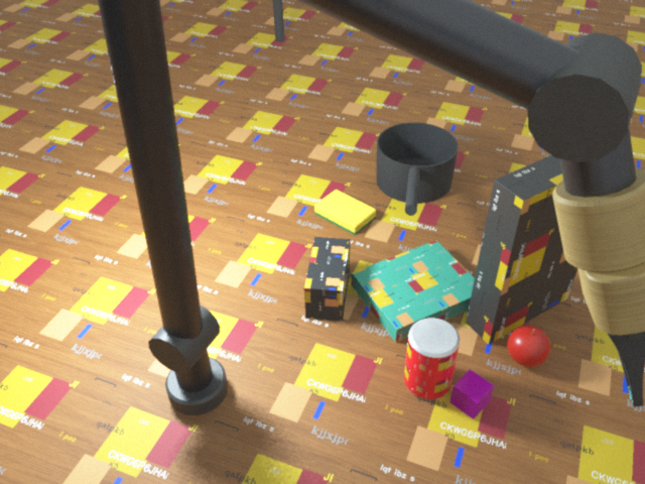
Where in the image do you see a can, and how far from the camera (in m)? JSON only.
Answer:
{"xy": [430, 358], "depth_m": 0.893}

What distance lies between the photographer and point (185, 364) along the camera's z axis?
86.4cm

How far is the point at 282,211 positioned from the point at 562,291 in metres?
0.567

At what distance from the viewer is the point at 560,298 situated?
1096 mm

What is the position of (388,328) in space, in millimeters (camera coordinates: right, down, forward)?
(110, 144, 1053)

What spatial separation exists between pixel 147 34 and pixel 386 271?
0.664 metres

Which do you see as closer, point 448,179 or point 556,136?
point 556,136

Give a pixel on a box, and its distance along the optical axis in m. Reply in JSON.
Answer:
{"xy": [520, 253], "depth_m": 0.919}

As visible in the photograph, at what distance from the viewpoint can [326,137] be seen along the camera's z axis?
151.8cm

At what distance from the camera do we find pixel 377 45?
1.892 m

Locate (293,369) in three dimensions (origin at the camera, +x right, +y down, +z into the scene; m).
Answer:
(-0.046, 0.203, 1.010)

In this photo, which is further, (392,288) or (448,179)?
(448,179)

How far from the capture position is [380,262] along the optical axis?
3.750ft

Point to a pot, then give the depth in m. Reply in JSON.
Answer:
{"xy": [418, 152], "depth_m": 1.428}

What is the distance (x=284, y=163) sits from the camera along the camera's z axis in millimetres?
1439

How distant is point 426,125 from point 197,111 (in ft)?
1.975

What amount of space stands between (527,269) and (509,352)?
0.138m

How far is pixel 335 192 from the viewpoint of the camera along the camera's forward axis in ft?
4.319

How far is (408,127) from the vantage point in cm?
138.8

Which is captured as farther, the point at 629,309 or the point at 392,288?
the point at 392,288
